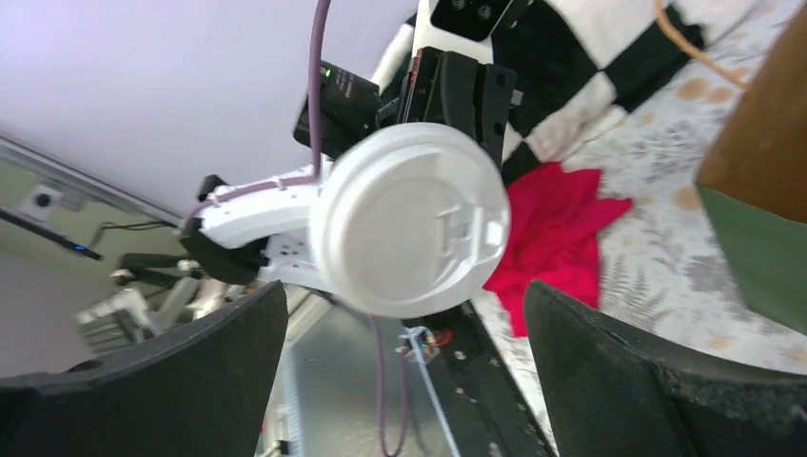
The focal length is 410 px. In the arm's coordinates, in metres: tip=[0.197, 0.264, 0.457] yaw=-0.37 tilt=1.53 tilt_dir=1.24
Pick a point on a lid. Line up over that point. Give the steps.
Lid: pixel (410, 226)
Where the gripper would land: (697, 446)
Gap right in the image ≈ -0.001 m
Gap up in the image ≈ 0.030 m
Image right, in the arm's axes = (cos(yaw), sin(yaw)) = (cos(-0.37), sin(-0.37)) = (0.932, -0.362)
Image up, in the arm's axes = (-sin(yaw), cos(yaw)) = (0.362, 0.932)
Move = gap right · image right + gap up · image up = -0.001 · (0.932, -0.362) + 0.030 · (0.362, 0.932) = (0.010, 0.028) m
Goal = tip + move = (0.197, 0.264) + (0.010, 0.028) = (0.207, 0.292) m
Length of the move = √(0.010² + 0.028²) = 0.030 m
Lined up to begin with (within 0.02 m)? 0.030 ≥ 0.02, so no
